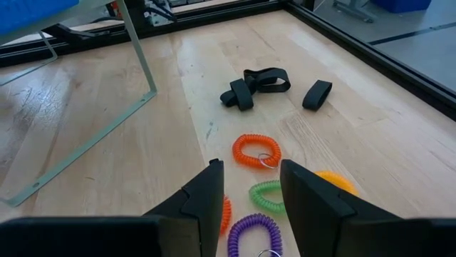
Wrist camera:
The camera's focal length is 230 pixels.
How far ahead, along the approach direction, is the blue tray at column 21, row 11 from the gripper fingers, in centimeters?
11.3
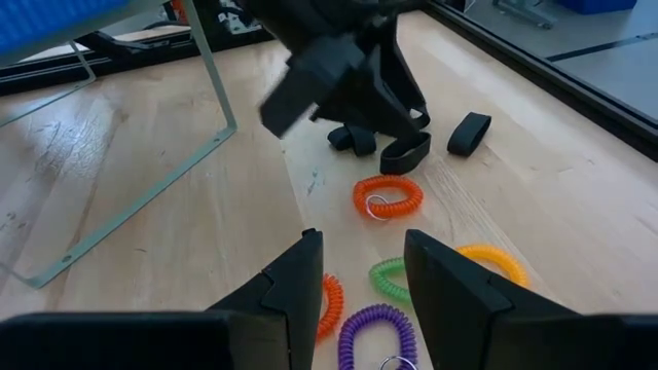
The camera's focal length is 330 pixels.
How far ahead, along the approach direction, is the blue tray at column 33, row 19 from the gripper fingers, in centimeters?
11.0
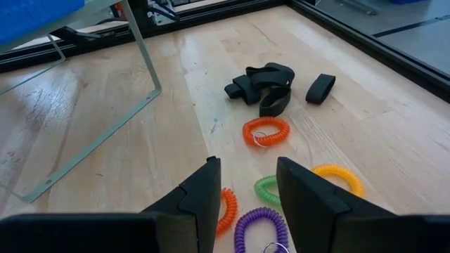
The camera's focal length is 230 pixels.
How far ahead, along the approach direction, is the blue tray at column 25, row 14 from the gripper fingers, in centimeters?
11.4
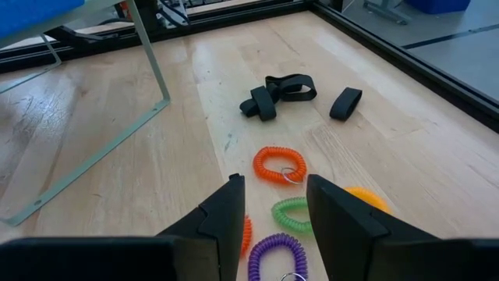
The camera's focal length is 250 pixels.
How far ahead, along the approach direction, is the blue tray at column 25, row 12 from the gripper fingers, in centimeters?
11.4
